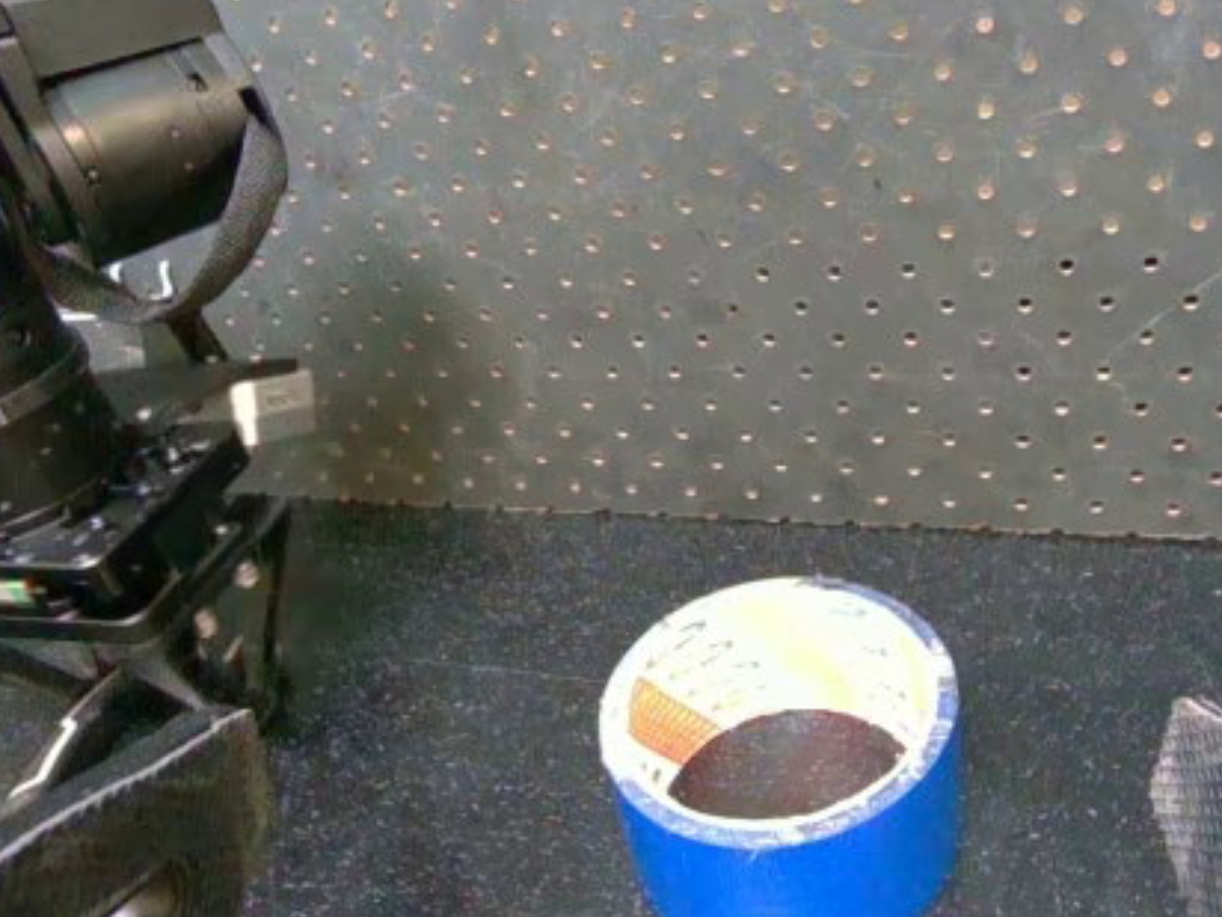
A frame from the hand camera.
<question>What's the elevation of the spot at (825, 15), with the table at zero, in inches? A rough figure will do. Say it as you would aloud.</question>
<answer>Seven inches</answer>
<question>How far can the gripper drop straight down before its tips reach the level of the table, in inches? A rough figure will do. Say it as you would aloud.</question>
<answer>Six inches</answer>
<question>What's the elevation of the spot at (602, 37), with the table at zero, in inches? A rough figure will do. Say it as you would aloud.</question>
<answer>Seven inches</answer>
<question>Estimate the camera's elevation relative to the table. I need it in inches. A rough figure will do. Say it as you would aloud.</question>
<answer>Nine inches</answer>
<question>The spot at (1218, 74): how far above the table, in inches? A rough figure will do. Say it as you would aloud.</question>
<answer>Six inches</answer>
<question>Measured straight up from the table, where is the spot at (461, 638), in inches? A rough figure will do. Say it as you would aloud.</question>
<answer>Zero inches</answer>
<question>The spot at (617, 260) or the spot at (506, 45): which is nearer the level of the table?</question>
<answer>The spot at (617, 260)</answer>
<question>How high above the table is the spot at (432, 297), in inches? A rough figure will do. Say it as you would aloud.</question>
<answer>Three inches</answer>
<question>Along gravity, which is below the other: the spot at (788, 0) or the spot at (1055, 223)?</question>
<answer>The spot at (1055, 223)</answer>
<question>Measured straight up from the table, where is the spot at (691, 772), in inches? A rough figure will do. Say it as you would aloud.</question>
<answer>Zero inches</answer>
